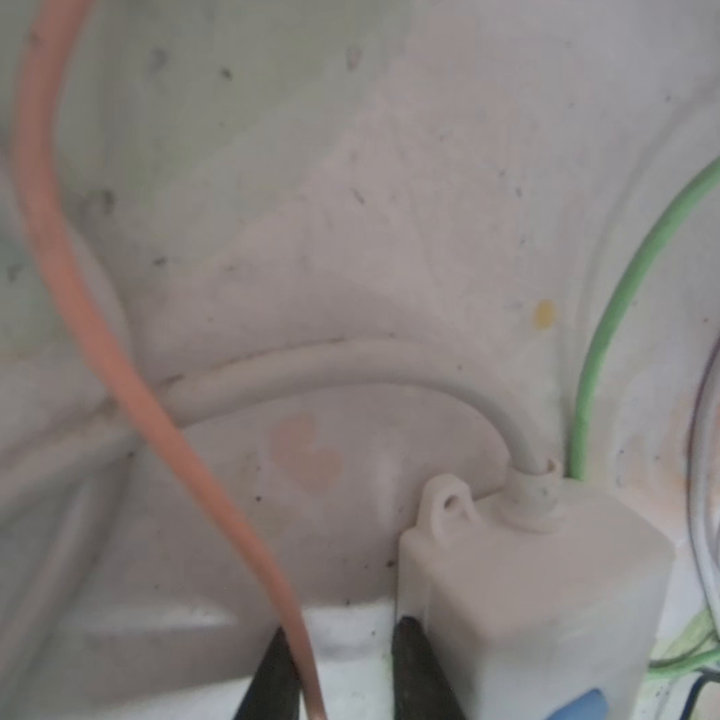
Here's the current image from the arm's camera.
Would the centre of the photo get closer to the white power strip if the white power strip were nudged slightly rightward?
=> No
Should a rope on the white power strip be pulled rightwards to centre it in the frame?
=> No
